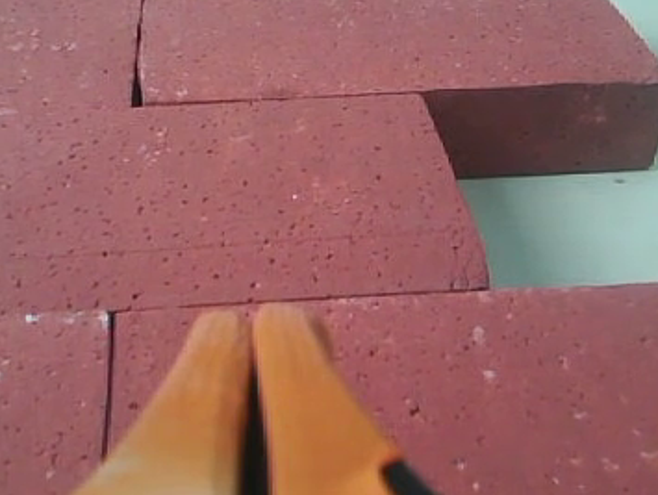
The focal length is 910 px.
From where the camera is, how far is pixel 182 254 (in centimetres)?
31.2

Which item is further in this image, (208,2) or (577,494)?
(208,2)

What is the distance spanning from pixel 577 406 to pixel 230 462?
8.05 inches

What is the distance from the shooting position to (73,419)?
25.9 centimetres

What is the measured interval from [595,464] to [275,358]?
179 millimetres

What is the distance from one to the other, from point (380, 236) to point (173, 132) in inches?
3.99

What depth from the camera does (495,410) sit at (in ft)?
0.881

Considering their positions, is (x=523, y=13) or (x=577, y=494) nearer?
(x=577, y=494)

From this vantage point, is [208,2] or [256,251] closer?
[256,251]

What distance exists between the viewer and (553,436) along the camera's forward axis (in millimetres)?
263

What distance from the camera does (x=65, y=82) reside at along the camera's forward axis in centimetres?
39.3

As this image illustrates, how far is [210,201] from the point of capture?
333mm

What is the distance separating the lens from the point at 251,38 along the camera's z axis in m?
0.424

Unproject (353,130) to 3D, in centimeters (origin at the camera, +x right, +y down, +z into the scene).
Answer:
(1.0, -4.7, 36.8)

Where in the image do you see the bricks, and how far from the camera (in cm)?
[134, 199], 33.3 cm

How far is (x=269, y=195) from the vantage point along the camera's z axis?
336 millimetres

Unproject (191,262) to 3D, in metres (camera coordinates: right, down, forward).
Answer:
(-0.046, 0.005, 0.309)

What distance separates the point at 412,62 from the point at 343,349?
0.173 meters
